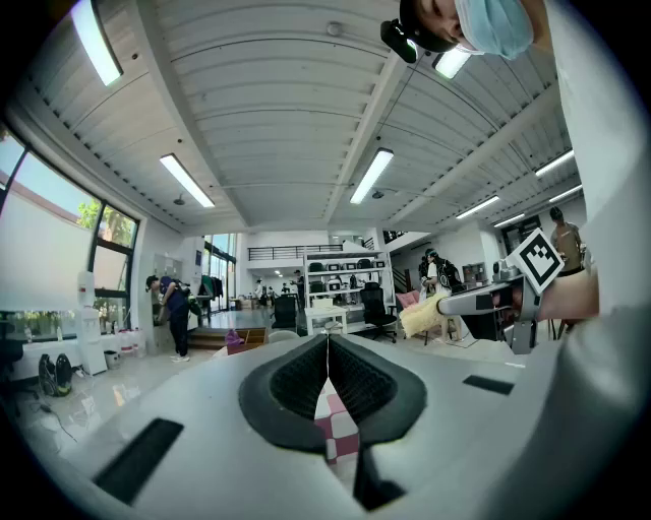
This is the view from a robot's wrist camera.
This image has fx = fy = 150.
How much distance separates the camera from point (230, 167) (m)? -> 1.82 m
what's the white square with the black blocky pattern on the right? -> it's a printed fiducial marker used for tracking.
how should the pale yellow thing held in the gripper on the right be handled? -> gently, it looks soft
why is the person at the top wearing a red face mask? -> the mask is actually light blue
